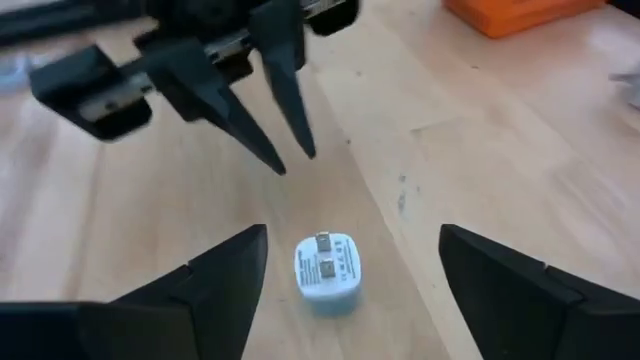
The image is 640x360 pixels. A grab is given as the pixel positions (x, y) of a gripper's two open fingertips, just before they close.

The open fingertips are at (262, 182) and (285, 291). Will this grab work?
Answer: No

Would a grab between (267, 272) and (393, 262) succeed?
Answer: Yes

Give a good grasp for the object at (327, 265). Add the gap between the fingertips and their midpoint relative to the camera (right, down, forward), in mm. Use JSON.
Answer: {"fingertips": [[281, 288], [381, 279]], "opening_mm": 52, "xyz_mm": [5, 53, 166]}

